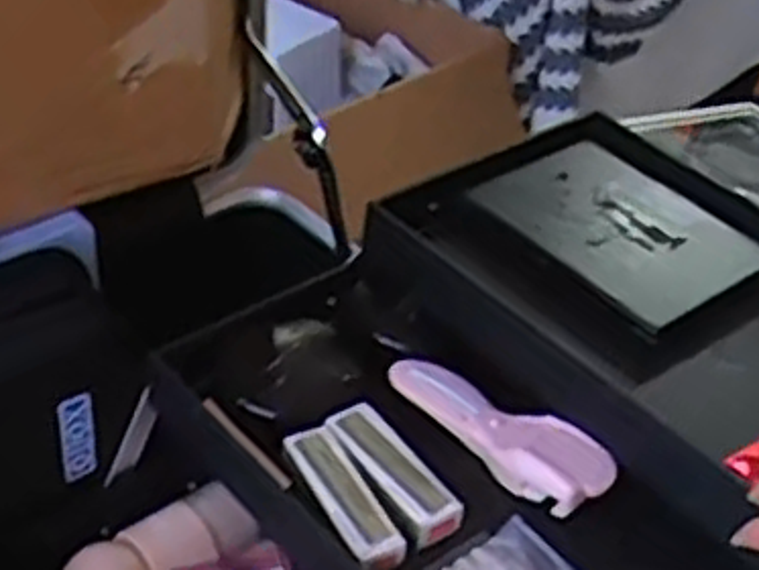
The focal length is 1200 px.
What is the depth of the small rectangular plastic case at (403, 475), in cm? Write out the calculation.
Edges: (350, 406), (447, 537)
Real size ≈ 6.3 cm
Size in the image = √((447 − 350)² + (537 − 406)²) = 163 px
Depth = focal length × real size ÷ size in the image = 1200 × 6.3 ÷ 163 = 46.4 cm
